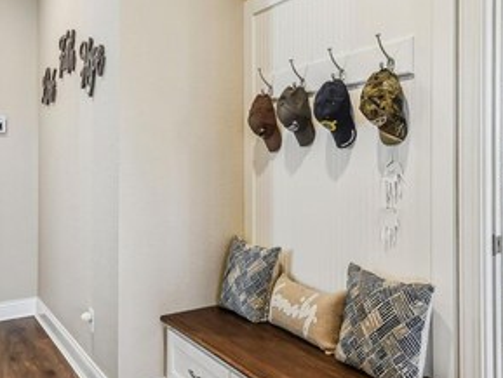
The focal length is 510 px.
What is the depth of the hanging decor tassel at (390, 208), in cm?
183.3
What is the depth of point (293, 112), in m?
2.20
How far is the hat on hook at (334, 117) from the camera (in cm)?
197.8
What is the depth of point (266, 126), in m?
2.40
